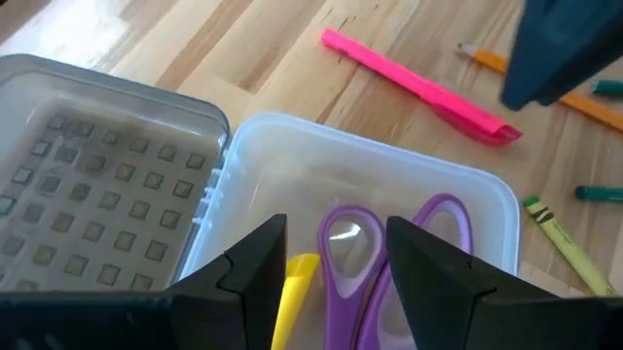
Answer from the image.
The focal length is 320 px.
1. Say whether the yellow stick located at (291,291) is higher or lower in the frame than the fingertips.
lower
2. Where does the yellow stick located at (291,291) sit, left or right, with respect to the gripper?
left
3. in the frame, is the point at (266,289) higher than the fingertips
no
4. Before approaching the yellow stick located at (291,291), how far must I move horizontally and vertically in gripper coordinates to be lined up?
0.8 inches left; 1.6 inches down
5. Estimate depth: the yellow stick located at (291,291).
5.6 inches
